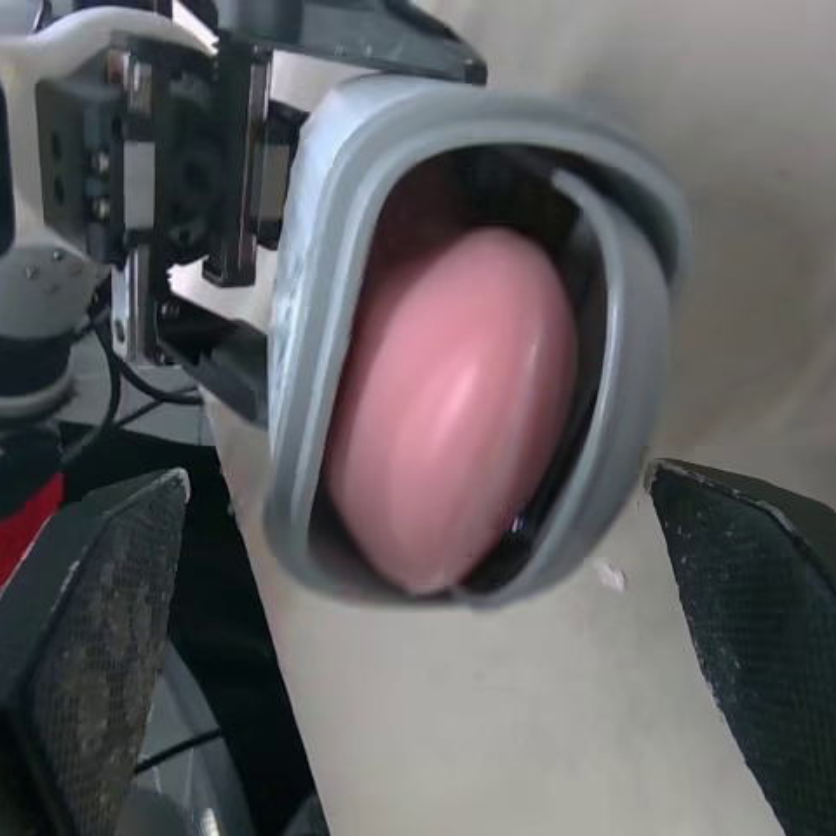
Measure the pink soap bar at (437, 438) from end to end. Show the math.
Actual size ≈ 4.3 cm
Opposite edges: (382, 576), (519, 235)
Size in the image = √((519 − 382)² + (576 − 235)²) = 367 px
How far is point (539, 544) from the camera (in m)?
0.078
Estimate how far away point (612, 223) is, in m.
0.070
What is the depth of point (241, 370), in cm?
15.5
